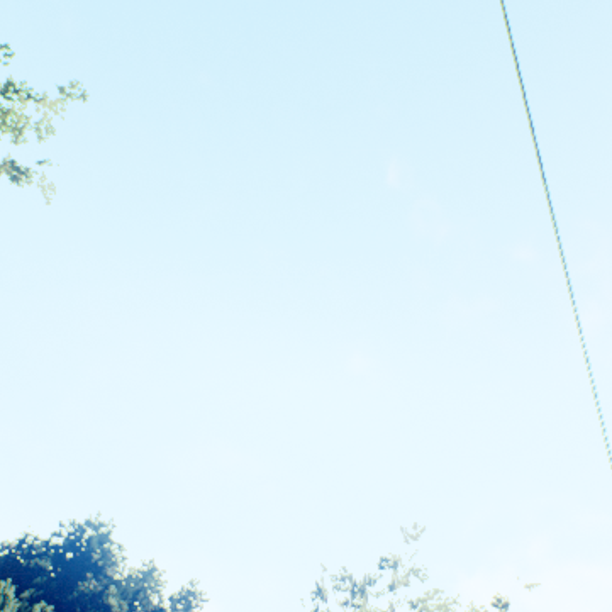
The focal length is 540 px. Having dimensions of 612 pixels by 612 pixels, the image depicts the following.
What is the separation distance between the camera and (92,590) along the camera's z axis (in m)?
50.8

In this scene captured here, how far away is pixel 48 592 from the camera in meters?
51.3

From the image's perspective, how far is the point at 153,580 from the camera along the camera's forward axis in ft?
201

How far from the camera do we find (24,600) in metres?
44.9

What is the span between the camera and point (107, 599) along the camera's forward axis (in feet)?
166
